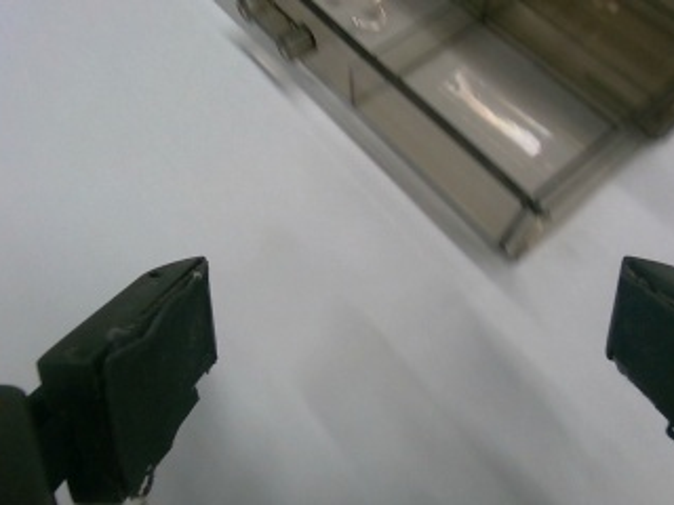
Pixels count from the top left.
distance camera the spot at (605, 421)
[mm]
119 mm.

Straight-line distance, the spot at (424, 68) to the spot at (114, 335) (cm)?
14.9 cm.

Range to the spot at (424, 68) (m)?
0.171 m.

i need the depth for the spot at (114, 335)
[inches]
2.5 in.

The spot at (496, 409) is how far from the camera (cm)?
12.2 cm.

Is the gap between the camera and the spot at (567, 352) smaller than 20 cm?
Yes.

